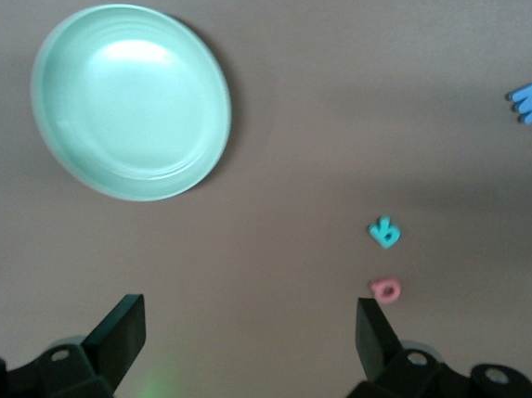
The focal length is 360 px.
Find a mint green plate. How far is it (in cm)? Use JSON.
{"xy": [132, 98], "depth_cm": 38.1}
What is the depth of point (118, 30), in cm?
35.5
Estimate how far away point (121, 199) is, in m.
0.425
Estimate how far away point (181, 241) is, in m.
0.443
